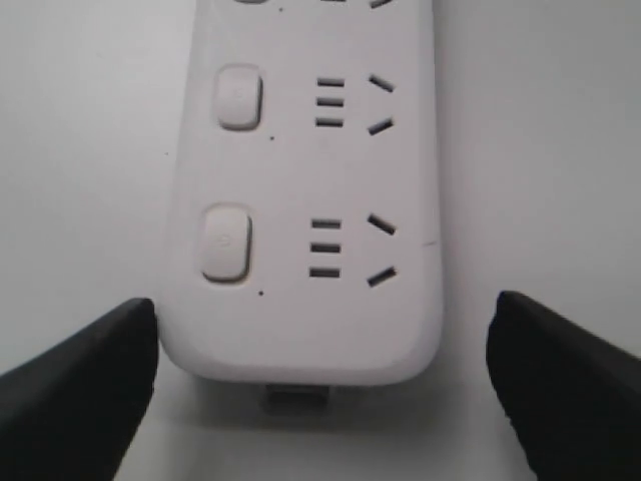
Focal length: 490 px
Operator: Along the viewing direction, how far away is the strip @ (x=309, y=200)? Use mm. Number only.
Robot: 129
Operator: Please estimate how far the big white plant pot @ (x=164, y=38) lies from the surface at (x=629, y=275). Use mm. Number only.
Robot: No big white plant pot in view
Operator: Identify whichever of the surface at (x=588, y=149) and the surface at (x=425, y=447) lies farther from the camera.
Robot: surface at (x=588, y=149)
